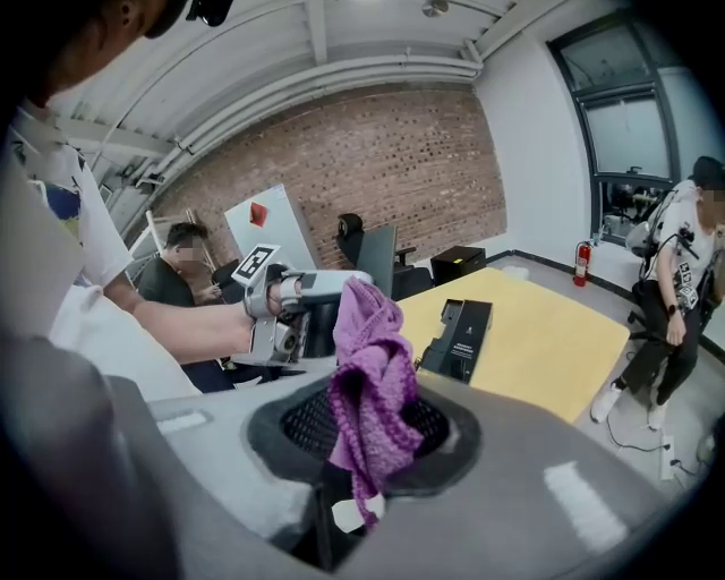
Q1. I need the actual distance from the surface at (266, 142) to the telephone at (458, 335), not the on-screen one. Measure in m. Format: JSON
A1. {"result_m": 2.3}

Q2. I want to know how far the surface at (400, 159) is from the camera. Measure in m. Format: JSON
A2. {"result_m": 1.6}

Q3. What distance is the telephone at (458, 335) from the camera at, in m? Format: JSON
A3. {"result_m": 0.3}

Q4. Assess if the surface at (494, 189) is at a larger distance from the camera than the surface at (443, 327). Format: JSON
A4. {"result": true}

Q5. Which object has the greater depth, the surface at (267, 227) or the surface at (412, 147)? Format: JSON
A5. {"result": "surface at (412, 147)"}

